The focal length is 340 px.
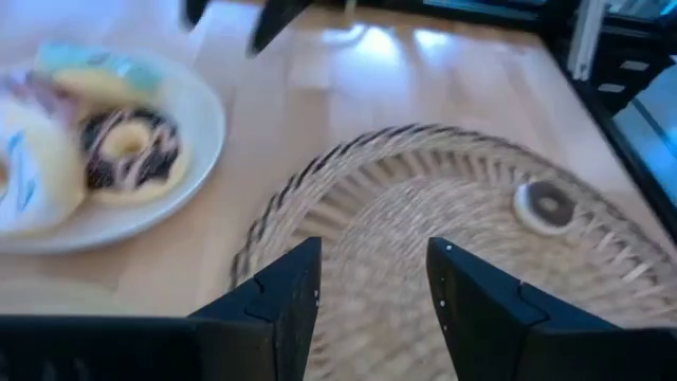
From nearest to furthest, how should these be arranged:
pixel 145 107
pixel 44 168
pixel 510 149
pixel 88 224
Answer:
pixel 44 168, pixel 88 224, pixel 145 107, pixel 510 149

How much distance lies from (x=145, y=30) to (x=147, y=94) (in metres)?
0.17

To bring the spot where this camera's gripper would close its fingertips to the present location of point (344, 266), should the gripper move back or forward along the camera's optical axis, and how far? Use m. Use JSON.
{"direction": "forward", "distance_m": 0.136}

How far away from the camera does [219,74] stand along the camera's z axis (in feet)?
1.15

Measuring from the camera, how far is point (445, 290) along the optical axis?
87mm

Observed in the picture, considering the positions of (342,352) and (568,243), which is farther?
(568,243)

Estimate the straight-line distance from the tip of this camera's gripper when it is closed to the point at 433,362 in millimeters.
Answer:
148

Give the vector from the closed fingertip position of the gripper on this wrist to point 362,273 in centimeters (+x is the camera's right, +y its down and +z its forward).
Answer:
(0.5, 3.8, 13.5)

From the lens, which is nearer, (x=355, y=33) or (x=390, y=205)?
(x=390, y=205)

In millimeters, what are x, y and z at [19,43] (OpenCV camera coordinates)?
(-309, -144, 326)

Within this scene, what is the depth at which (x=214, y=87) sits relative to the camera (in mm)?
337

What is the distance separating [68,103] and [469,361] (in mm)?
286

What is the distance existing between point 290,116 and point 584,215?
29.3cm

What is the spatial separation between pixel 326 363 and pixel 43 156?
0.20 metres

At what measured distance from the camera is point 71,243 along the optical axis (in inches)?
7.94

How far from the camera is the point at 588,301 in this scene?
265mm

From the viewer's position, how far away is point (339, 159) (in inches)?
11.94

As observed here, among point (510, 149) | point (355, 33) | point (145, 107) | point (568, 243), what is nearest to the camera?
point (145, 107)

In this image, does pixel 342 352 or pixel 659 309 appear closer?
pixel 342 352

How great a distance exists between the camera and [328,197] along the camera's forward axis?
0.28 m

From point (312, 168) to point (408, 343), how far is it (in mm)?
154

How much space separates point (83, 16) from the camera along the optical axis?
0.37m

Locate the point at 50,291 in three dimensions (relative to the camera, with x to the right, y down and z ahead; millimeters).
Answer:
(-175, 59, 203)

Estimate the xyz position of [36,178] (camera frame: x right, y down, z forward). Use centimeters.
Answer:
(-17.6, -0.9, 19.6)

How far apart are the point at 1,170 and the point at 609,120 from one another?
1.930ft

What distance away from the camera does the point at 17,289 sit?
20.2cm

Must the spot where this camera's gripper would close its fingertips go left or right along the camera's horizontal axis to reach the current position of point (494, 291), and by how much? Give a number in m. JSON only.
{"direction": "right", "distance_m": 0.021}
